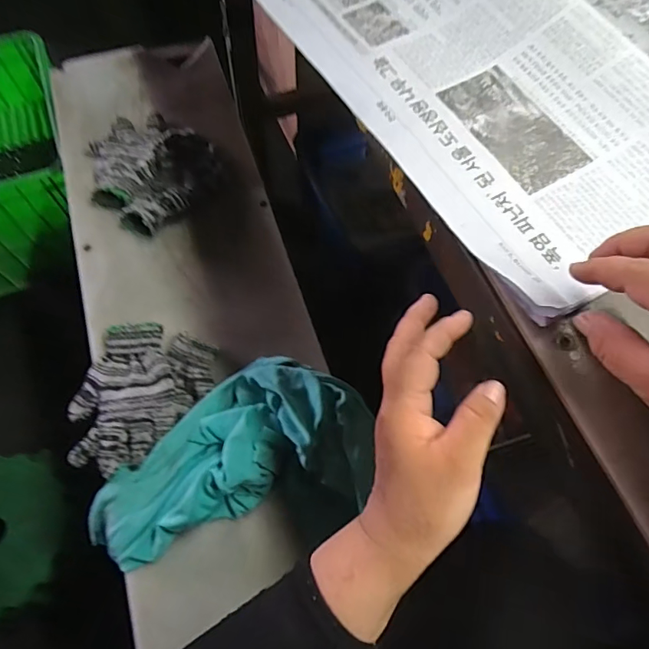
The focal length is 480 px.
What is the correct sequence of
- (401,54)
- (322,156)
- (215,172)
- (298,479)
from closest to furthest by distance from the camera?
(401,54) < (298,479) < (215,172) < (322,156)

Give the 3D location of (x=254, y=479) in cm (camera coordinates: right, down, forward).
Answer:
(-8.2, 18.2, 56.5)

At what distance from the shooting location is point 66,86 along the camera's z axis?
850 mm

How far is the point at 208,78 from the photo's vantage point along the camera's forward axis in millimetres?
879

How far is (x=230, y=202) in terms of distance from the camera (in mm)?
755

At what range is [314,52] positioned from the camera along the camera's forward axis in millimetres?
394

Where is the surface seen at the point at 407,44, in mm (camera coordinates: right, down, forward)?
(69, -233, 401)

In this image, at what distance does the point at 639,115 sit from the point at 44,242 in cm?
108.2

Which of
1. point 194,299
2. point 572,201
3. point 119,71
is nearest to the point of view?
point 572,201

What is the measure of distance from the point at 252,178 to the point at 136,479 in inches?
18.90

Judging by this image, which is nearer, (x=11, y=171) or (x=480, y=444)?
(x=480, y=444)

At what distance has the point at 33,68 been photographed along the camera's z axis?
3.400 ft

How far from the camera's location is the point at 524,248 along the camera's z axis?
32.2 cm

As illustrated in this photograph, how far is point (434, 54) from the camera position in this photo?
396 mm

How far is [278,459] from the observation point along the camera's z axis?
57.3 cm

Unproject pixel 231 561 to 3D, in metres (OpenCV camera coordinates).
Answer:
(-0.110, 0.280, 0.569)

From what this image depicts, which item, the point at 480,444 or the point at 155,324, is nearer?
the point at 480,444

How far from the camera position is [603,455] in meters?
0.270

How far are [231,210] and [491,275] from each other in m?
0.526

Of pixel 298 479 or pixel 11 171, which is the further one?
pixel 11 171

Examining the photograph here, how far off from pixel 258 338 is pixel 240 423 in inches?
5.97

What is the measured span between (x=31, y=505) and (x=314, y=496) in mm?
634

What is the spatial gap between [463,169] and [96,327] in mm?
554
